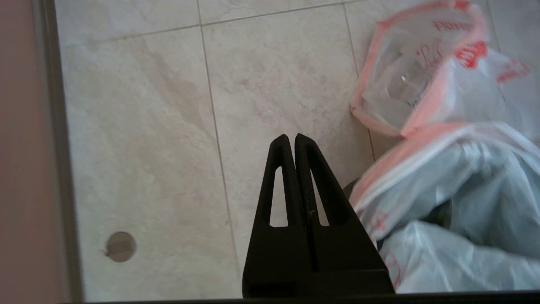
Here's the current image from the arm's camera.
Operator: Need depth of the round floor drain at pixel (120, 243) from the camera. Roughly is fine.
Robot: ~22 inches
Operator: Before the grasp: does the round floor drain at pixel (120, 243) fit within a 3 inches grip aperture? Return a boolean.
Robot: true
